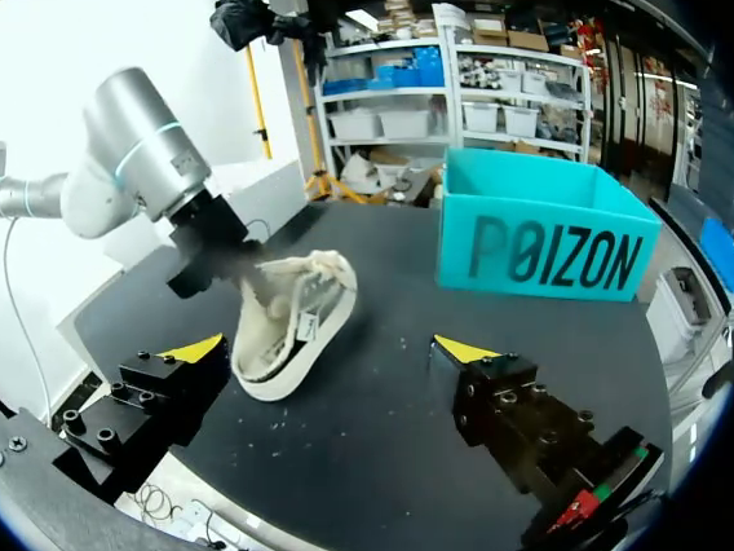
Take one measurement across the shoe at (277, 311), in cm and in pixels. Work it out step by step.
True size ~ 12.8 cm
Edge pixels: (241, 284), (325, 347)
Size in pixels = sqrt((325 - 241)**2 + (347 - 284)**2) = 105 px
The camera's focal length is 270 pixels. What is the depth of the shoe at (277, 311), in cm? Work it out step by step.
Distance from the camera = focal length * true size / size in pixels = 270 * 12.8 / 105 = 32.9 cm
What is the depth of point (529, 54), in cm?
125.3
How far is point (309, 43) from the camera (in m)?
1.75
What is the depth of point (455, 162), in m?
0.55
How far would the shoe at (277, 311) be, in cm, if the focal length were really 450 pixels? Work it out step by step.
Distance from the camera = focal length * true size / size in pixels = 450 * 12.8 / 105 = 54.9 cm
